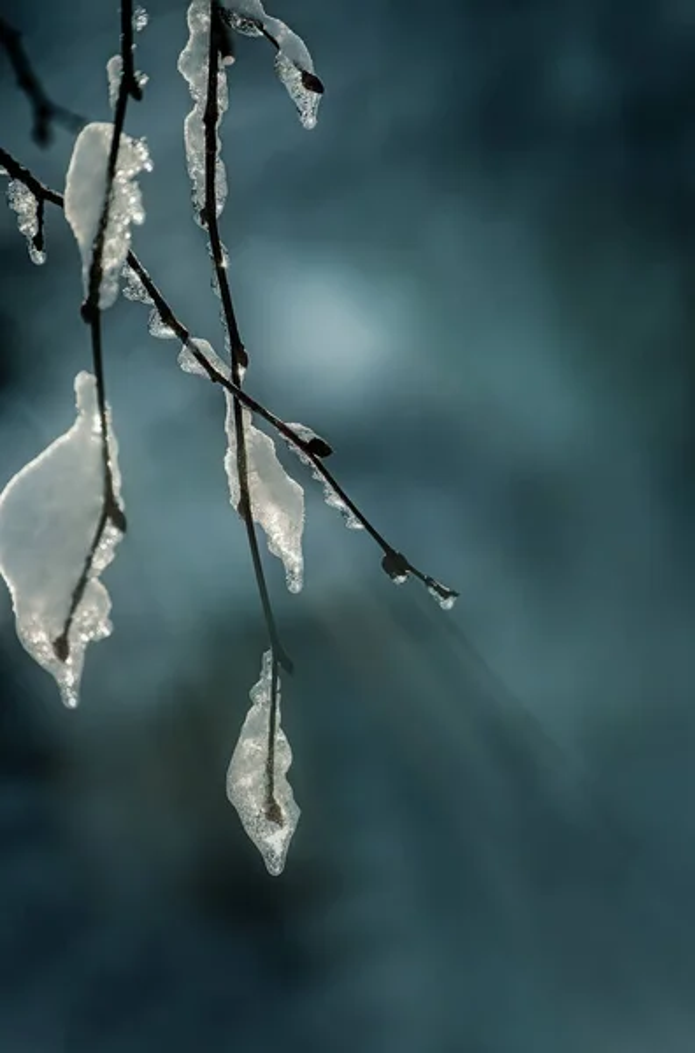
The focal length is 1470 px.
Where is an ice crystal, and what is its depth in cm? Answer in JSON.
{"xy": [257, 778], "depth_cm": 23.3}
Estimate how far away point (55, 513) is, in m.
0.190
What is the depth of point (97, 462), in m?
0.185
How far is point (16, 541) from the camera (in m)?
0.194
